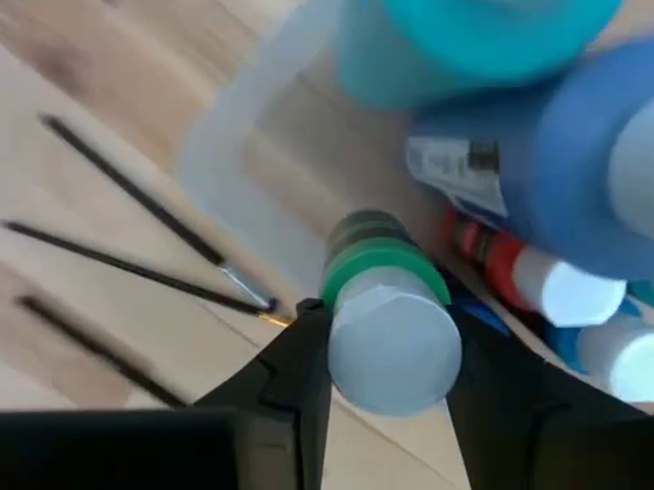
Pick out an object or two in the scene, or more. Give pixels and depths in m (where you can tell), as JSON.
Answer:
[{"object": "green paint bottle", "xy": [367, 266]}, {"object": "blue bottle", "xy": [592, 177], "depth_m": 0.082}]

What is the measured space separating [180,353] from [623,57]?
0.752 ft

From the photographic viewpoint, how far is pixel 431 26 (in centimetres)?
7.9

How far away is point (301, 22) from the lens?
0.666 feet

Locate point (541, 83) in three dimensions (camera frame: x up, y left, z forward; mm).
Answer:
(33, -44, 88)

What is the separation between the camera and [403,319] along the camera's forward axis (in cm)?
8.5

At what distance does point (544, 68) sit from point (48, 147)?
218 millimetres

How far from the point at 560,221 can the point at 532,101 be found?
2.5cm

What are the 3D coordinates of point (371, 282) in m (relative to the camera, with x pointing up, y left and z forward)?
(-0.008, -0.009, 0.094)

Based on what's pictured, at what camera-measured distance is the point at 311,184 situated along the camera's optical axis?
0.724 ft

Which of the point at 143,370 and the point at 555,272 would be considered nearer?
the point at 555,272

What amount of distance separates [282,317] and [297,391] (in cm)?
17.3

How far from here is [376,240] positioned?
0.121 metres

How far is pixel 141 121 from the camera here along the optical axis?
212 millimetres

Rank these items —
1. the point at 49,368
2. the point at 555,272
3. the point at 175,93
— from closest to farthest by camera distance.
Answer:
the point at 555,272 → the point at 175,93 → the point at 49,368

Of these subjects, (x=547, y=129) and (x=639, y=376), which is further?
(x=639, y=376)

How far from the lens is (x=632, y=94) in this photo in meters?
0.077

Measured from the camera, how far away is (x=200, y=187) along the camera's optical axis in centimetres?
22.0
